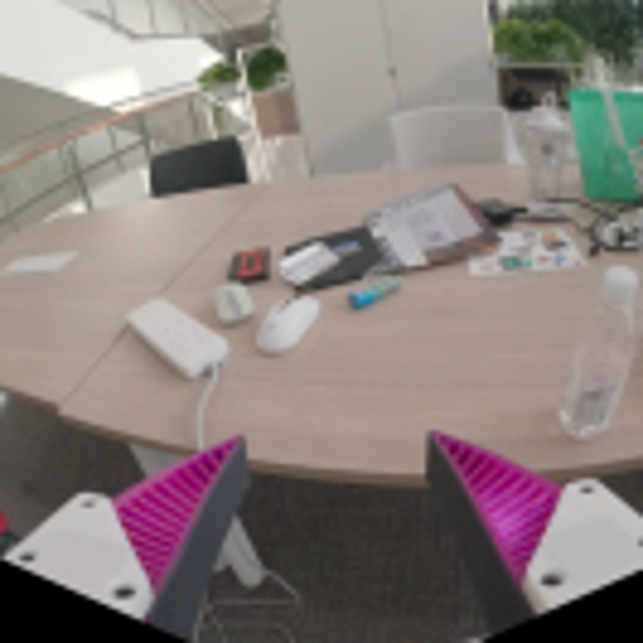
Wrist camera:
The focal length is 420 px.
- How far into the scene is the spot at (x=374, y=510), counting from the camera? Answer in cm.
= 128.4
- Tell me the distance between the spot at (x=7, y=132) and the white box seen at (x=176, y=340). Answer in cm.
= 338.3
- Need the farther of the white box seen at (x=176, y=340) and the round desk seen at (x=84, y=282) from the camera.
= round desk
